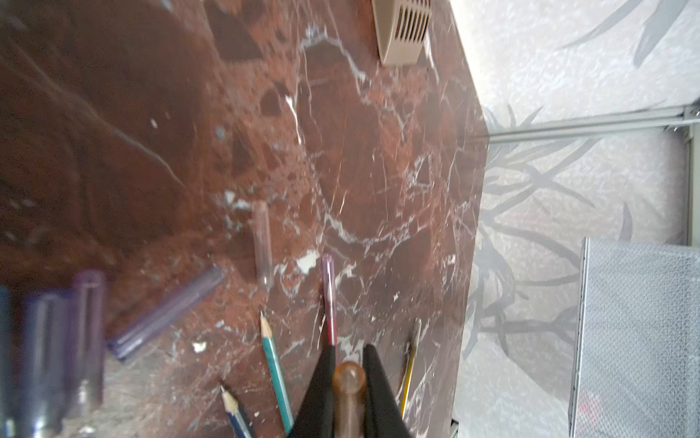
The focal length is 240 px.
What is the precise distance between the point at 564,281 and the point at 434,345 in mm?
381

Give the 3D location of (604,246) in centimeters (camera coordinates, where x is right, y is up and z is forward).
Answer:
(49.0, -5.0, 46.6)

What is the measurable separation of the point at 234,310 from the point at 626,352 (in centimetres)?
73.3

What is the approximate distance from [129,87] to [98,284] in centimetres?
7.1

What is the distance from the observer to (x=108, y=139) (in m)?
0.093

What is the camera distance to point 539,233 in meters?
0.613

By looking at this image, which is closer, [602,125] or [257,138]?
[257,138]

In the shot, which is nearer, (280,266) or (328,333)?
(280,266)

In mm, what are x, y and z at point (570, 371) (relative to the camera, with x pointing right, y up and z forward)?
(483, -310, 529)

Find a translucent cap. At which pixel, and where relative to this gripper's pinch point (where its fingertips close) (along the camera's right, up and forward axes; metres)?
(349, 379), offset (0.000, 0.002, -0.017)

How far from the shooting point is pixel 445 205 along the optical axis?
0.413 meters

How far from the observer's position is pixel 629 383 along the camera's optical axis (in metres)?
0.473

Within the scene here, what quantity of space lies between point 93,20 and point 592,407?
2.423 ft

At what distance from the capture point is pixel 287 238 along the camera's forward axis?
162mm

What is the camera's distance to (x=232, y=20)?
124 millimetres

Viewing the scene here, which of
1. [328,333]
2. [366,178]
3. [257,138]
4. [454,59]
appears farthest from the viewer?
[454,59]

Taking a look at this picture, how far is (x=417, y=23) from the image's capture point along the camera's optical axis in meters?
0.241

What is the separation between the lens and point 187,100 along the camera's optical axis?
112 millimetres
